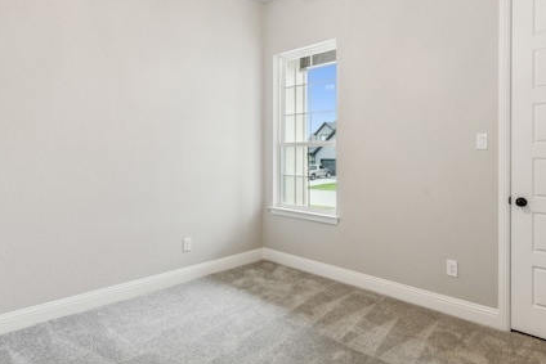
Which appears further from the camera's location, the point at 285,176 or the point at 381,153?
the point at 285,176

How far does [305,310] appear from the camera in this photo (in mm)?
3030

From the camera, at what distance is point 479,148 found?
9.06ft

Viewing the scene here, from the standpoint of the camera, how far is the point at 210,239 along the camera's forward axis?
12.6 feet

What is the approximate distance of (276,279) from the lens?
12.1ft

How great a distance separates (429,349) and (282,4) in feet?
10.8

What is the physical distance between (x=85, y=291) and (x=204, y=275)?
107 cm

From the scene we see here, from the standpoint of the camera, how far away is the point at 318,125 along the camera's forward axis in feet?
12.9

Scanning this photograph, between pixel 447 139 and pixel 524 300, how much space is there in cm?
115

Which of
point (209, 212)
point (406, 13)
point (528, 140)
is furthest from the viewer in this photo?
point (209, 212)

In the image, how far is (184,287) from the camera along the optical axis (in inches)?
138

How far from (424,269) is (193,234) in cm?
199

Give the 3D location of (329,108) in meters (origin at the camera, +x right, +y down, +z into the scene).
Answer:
(0.54, -0.73, 3.81)

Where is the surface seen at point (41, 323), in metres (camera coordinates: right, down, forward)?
(-1.61, 0.97, 2.78)

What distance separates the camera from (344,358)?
7.84 feet

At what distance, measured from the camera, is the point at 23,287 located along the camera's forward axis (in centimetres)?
272

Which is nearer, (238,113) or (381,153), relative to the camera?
(381,153)

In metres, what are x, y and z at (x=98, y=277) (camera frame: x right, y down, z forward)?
(-1.36, 0.73, 3.09)

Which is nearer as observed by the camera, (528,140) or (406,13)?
(528,140)

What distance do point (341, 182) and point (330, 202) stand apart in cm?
42

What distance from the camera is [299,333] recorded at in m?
2.68

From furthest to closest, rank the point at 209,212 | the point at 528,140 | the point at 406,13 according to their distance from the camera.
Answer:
the point at 209,212
the point at 406,13
the point at 528,140

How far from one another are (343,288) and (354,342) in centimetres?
91
